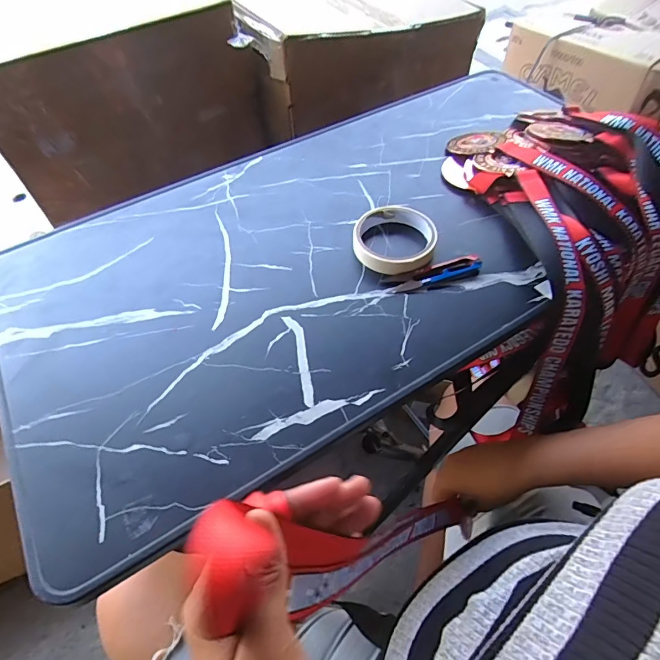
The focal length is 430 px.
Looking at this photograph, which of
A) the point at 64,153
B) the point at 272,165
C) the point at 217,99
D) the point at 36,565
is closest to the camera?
the point at 36,565

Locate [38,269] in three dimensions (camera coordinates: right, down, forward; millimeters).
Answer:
(-316, -66, 469)

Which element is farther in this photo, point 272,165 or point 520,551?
point 272,165

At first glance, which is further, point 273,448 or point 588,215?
point 588,215

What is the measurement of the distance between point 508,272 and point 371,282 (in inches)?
5.53

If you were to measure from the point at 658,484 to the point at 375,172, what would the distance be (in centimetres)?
43.9

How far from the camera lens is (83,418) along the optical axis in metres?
0.367

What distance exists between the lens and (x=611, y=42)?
103.2cm

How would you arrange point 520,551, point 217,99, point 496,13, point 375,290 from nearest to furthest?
1. point 520,551
2. point 375,290
3. point 217,99
4. point 496,13

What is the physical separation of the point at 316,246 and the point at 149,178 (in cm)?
41.0

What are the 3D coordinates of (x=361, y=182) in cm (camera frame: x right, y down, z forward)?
(4.0, -18.6, 54.5)

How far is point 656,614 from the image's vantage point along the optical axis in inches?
7.61

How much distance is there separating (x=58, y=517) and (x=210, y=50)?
2.174ft

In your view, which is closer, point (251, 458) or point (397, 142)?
point (251, 458)

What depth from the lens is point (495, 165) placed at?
50.5 centimetres

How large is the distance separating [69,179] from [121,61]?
0.621ft

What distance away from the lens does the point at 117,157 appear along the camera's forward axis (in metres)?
0.680

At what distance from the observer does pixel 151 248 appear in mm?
485

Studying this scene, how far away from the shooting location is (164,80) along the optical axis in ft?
2.170

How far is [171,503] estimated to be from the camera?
0.322m

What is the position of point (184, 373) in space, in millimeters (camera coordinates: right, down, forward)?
(-131, 39, 388)

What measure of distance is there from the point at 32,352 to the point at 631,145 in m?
0.660

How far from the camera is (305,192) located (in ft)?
1.740
